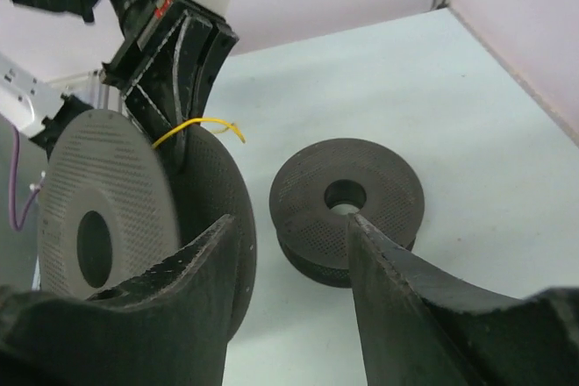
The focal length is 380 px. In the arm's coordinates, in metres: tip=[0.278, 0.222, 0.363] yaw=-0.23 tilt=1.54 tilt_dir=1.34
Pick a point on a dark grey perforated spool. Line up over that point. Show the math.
Dark grey perforated spool: pixel (346, 171)
Going straight down, the gripper lands at: (312, 380)
Error right in the image ≈ 0.055 m
Error up in the image ≈ 0.243 m
Image right, in the arm's axes = (cos(yaw), sin(yaw)) = (cos(-0.23), sin(-0.23)) = (0.974, -0.228)
Image up, in the arm's axes = (-sin(yaw), cos(yaw)) = (0.228, 0.974)
Move = error right · image right + error up · image up = 0.055 · (0.974, -0.228) + 0.243 · (0.228, 0.974) = (0.109, 0.224) m
New position = tip + move = (0.278, 0.222) + (0.109, 0.224) = (0.387, 0.446) m
Length of the move = √(0.109² + 0.224²) = 0.249 m
Already lined up (within 0.02 m)? 0.249 ≥ 0.02, so no
